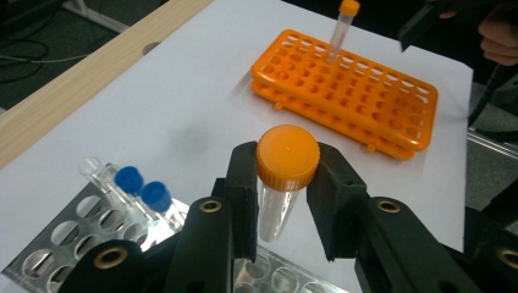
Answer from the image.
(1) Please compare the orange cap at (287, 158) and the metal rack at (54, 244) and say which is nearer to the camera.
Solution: the orange cap
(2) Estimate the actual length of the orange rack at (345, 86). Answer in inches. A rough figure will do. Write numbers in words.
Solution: ten inches
